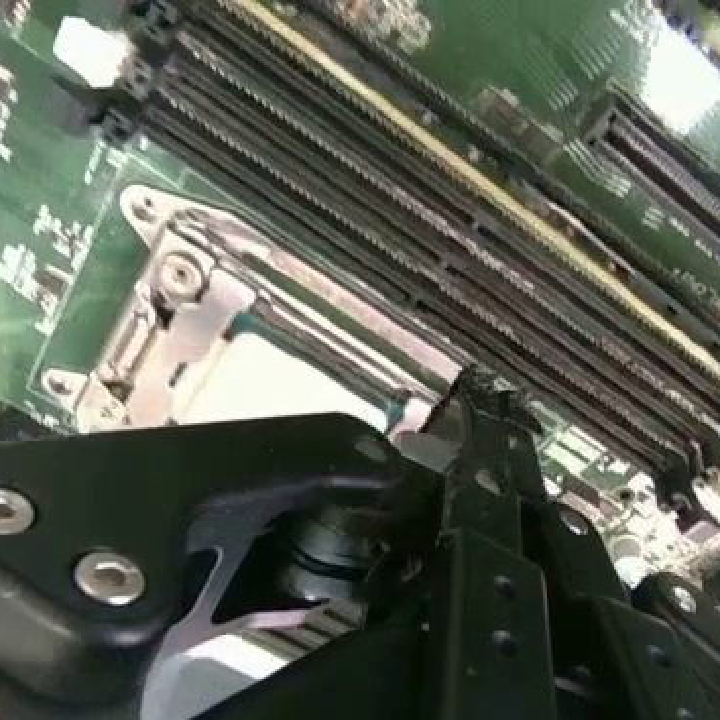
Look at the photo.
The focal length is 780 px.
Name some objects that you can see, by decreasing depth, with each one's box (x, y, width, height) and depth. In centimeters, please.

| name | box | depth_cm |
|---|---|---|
| cylindrical capacitor | [608, 533, 37, 53] | 19.6 |
| black RAM slot | [144, 110, 533, 358] | 15.7 |
| black RAM slot | [161, 67, 557, 382] | 14.6 |

